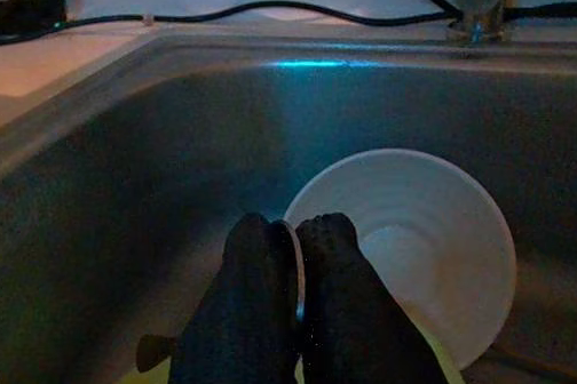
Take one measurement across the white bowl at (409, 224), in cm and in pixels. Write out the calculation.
Real size ≈ 15.6 cm
Edges: (336, 162), (509, 309)
Size in the image = √((509 - 336)² + (309 - 162)²) = 227 px
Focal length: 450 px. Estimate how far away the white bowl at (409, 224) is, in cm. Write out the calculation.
Depth = focal length × real size / size in the image = 450 × 15.6 / 227 = 30.9 cm
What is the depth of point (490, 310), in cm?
29.8
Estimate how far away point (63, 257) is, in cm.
27.1
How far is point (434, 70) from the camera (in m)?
0.332
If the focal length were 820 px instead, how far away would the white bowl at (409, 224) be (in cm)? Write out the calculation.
Depth = focal length × real size / size in the image = 820 × 15.6 / 227 = 56.4 cm
